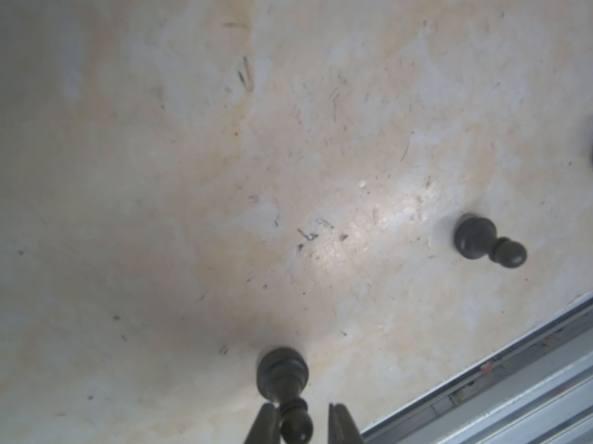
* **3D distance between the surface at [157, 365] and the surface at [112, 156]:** 0.069 m
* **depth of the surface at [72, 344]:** 0.095 m
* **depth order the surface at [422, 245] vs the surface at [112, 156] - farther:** the surface at [422, 245]
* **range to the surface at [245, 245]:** 0.097 m
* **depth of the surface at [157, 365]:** 0.102 m
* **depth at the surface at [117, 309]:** 0.095 m
